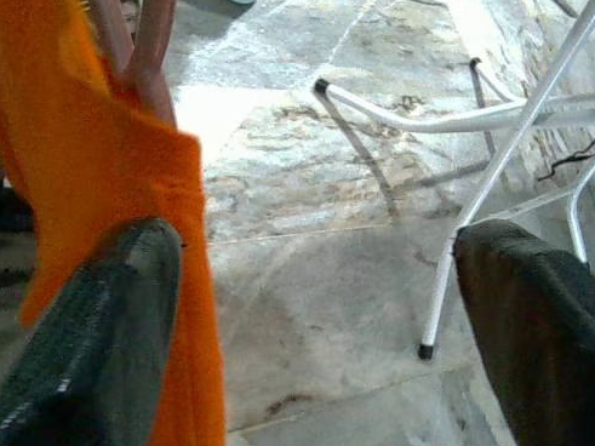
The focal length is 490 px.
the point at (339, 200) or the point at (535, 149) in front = The point at (339, 200).
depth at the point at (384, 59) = 110.6 cm.
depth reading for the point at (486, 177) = 77.4 cm.
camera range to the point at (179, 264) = 9.4 cm.
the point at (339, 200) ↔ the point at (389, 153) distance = 17.2 cm.
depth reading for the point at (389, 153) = 102.9 cm.
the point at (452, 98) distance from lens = 114.9 cm.
